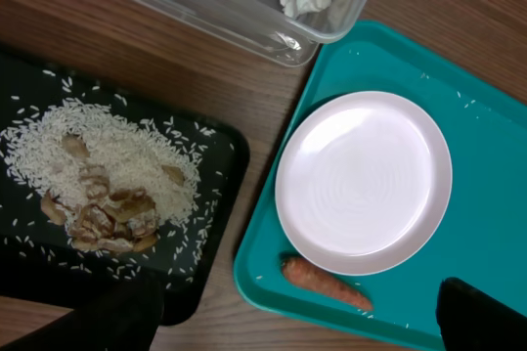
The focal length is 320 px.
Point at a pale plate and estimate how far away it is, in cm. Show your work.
Location: (364, 176)
Endpoints: (363, 92), (363, 274)
Apparent size = 274 - 92 = 182 px
Real size ~ 18.9 cm
Depth = focal length * real size / apparent size = 320 * 18.9 / 182 = 33.2 cm
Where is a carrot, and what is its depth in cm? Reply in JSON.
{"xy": [303, 274], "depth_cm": 31.2}
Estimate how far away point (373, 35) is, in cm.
29.8
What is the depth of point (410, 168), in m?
0.339
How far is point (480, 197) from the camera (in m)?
0.369
